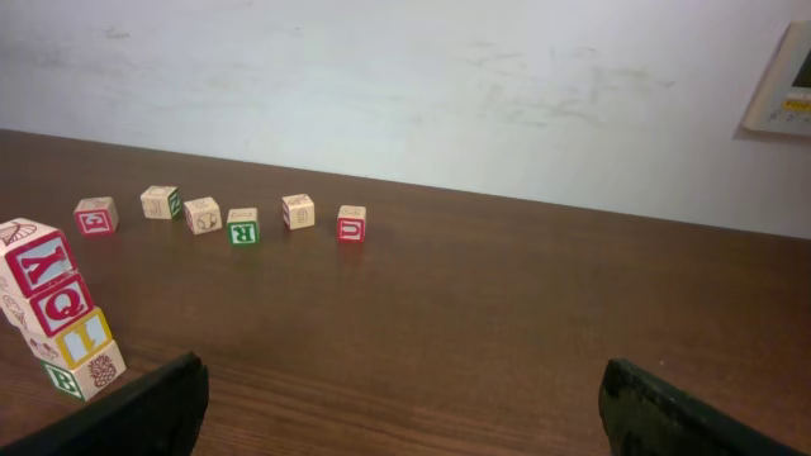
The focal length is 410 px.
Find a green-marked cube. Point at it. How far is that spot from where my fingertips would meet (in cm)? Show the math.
Where the fingertips would meet: pixel (400, 377), depth ~ 9.5 cm
Green-marked cube: pixel (243, 217), depth ~ 44.5 cm
Forward = object depth - fingertip depth = 44.5 - 9.5 = 35.0 cm
Right of the fingertips ~ -17.1 cm
Down from the fingertips ~ -4.5 cm
Straight-line distance = sqrt(forward**2 + right**2 + down**2) = sqrt(35.0**2 + (-17.1)**2 + (-4.5)**2) = 39.2 cm
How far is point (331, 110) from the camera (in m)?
0.61
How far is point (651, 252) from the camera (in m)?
0.52
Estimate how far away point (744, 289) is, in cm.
45.7
